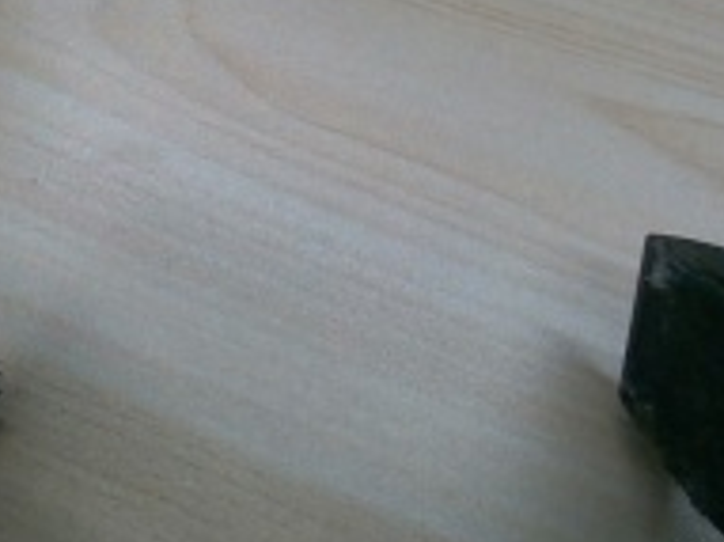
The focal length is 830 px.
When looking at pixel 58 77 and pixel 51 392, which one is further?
pixel 58 77

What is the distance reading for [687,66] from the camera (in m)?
0.132

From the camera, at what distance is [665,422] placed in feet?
0.300

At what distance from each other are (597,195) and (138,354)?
0.066 meters

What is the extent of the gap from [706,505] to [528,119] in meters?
0.060

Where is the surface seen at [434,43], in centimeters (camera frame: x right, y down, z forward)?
(1.1, -3.5, 12.9)

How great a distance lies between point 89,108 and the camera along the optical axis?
116 mm

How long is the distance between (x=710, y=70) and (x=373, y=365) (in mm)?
72

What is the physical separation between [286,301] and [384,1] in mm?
55

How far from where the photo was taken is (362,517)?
0.314 feet

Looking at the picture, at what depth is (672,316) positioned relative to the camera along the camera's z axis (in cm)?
8.7

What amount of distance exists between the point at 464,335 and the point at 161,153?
4.8cm

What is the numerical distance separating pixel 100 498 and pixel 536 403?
0.053 m

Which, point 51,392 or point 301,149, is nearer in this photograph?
point 51,392

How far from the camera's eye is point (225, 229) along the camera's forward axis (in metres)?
0.110

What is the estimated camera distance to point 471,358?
4.17 inches

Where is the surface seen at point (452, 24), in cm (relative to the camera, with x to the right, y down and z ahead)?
(1.4, -3.9, 13.1)

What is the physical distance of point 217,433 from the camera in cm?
9.7

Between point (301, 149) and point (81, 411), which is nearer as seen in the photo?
point (81, 411)

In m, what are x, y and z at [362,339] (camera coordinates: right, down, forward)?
(0.000, 0.008, 0.105)

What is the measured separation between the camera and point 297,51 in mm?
125
